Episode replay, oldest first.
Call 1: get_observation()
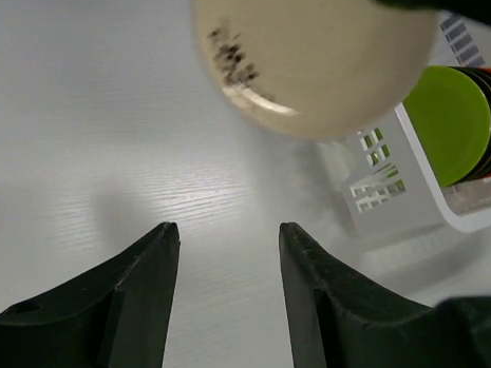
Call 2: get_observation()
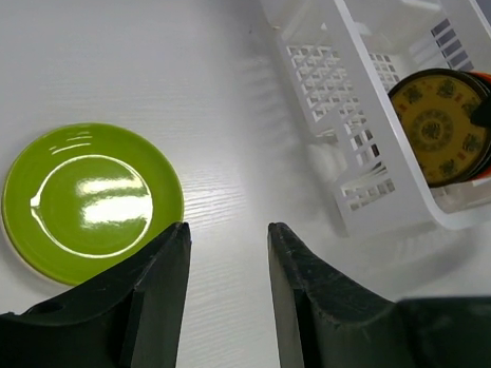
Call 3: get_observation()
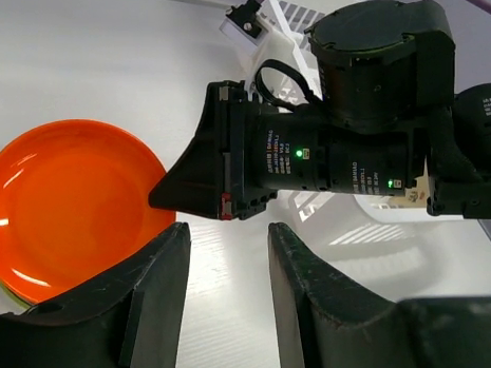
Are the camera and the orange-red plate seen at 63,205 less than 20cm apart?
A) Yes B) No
B
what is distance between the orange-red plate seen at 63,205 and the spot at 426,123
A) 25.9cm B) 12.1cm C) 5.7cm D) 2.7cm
A
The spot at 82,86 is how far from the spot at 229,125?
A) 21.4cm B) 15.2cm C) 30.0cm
C
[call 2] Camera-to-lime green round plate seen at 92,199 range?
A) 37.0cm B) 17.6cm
A
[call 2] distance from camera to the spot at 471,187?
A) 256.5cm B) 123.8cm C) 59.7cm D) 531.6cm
C
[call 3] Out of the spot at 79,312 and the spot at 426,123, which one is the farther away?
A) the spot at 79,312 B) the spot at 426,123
B
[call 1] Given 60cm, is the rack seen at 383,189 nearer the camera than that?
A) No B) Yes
B
